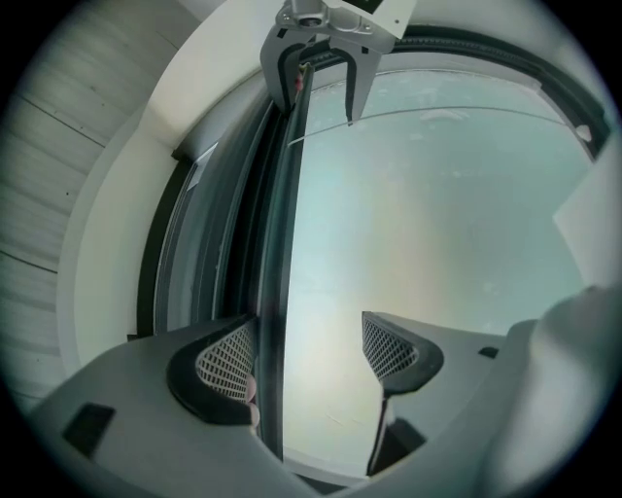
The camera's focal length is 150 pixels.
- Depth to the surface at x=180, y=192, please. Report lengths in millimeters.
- Approximately 543 millimeters
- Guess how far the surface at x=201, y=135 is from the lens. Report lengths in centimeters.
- Approximately 45 centimeters
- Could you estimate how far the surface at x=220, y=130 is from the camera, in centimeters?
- Approximately 44 centimeters
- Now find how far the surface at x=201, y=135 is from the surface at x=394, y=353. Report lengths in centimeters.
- Approximately 83 centimeters
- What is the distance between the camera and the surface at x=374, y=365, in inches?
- Approximately 3 inches
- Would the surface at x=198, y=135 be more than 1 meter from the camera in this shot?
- No
